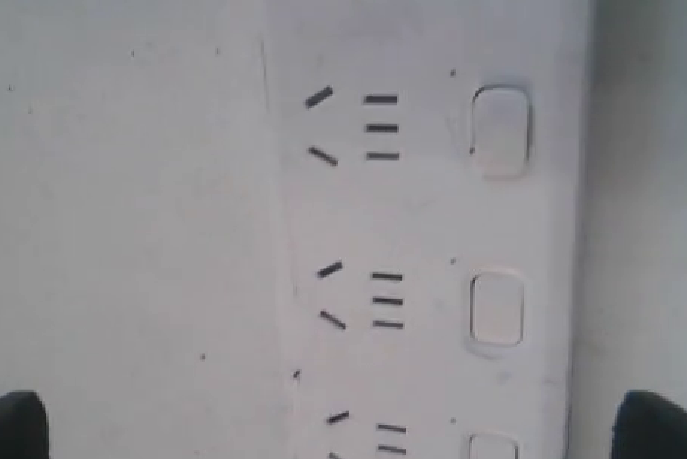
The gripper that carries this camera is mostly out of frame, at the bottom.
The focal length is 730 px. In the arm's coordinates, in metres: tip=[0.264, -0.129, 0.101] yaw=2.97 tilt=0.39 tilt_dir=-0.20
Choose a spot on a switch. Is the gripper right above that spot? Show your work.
Switch: pixel (493, 453)
Where the gripper would land: (420, 314)
Offset right in the image ≈ 0.018 m
Offset up in the image ≈ -0.033 m
Image right, in the arm's axes = (cos(yaw), sin(yaw)) = (cos(2.97), sin(2.97)) = (-0.985, 0.171)
Image up, in the arm's axes = (-sin(yaw), cos(yaw)) = (-0.171, -0.985)
Move = offset right × image right + offset up × image up = 0.018 × (-0.985, 0.171) + (-0.033) × (-0.171, -0.985) = (-0.012, 0.036) m
Goal = tip + move = (0.264, -0.129) + (-0.012, 0.036) = (0.252, -0.093) m
Distance to move = √((-0.012)² + 0.036²) = 0.038 m
Lined up (within 0.02 m)? 0.038 ≥ 0.02, so no
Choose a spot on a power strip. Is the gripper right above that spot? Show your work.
Power strip: pixel (426, 45)
Where the gripper would land: (420, 314)
Offset right in the image ≈ -0.001 m
Offset up in the image ≈ 0.059 m
Image right, in the arm's axes = (cos(yaw), sin(yaw)) = (cos(2.97), sin(2.97)) = (-0.985, 0.171)
Image up, in the arm's axes = (-sin(yaw), cos(yaw)) = (-0.171, -0.985)
Move = offset right × image right + offset up × image up = -0.001 × (-0.985, 0.171) + 0.059 × (-0.171, -0.985) = (-0.009, -0.058) m
Goal = tip + move = (0.264, -0.129) + (-0.009, -0.058) = (0.255, -0.187) m
Distance to move = √((-0.009)² + (-0.058)²) = 0.059 m
Lined up (within 0.02 m)? 0.059 ≥ 0.02, so no
